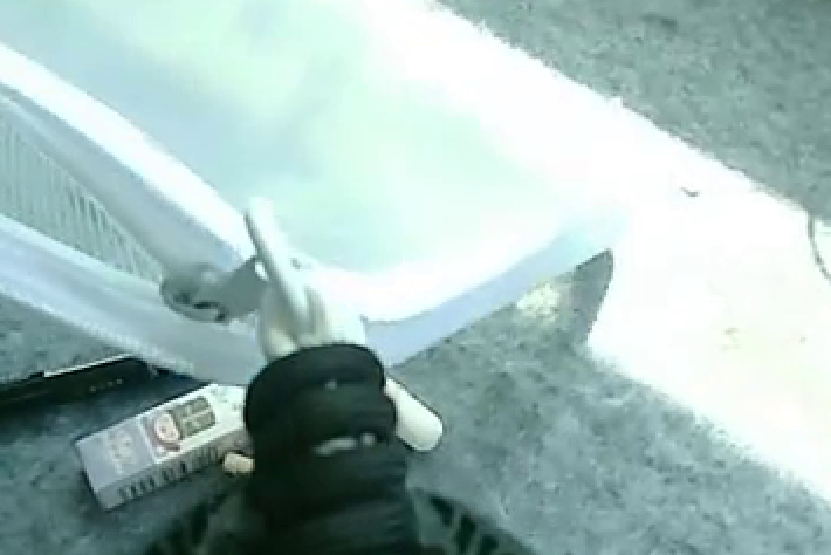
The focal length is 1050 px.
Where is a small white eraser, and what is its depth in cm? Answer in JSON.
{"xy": [158, 448], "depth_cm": 27.6}
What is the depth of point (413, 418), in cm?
29.1
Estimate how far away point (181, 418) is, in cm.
28.1
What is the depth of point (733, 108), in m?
0.365
